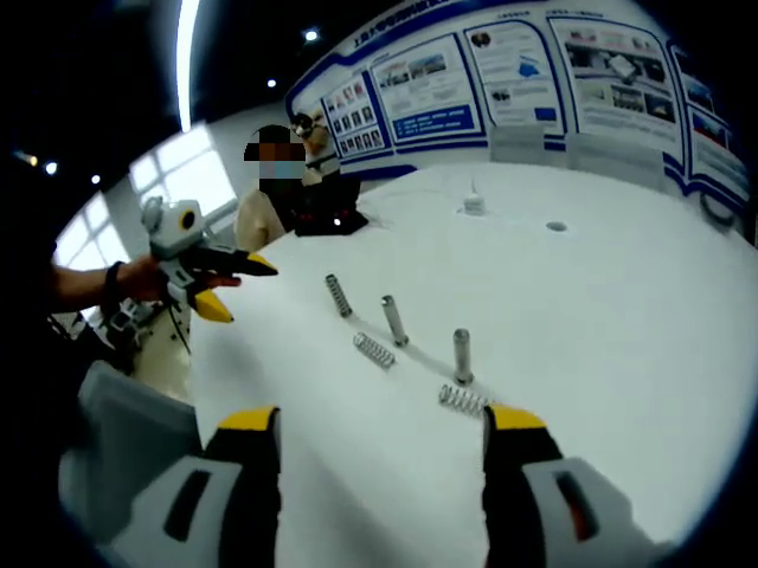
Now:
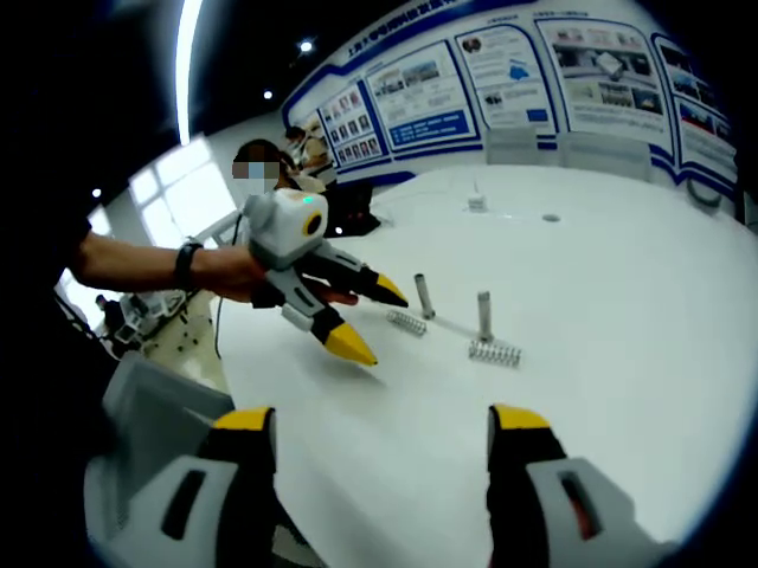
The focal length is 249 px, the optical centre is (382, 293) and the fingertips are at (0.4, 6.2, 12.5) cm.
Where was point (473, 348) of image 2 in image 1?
[447, 393]
